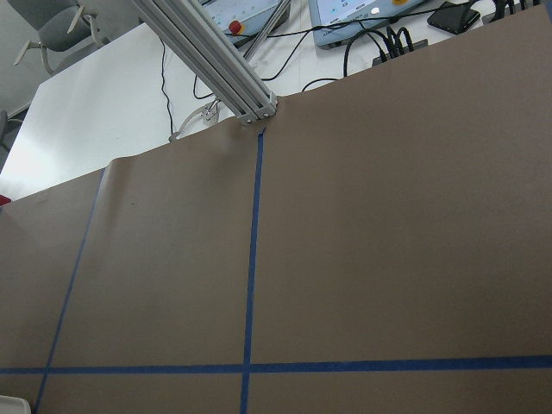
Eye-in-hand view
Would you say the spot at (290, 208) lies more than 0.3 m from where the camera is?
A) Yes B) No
A
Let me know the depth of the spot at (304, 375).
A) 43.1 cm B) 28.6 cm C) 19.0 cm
A
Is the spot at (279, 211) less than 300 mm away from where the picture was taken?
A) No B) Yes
A
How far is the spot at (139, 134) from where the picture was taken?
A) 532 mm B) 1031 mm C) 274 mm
B
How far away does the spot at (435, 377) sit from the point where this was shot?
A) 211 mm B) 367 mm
B
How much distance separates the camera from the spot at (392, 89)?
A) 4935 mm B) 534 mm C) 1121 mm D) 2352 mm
B
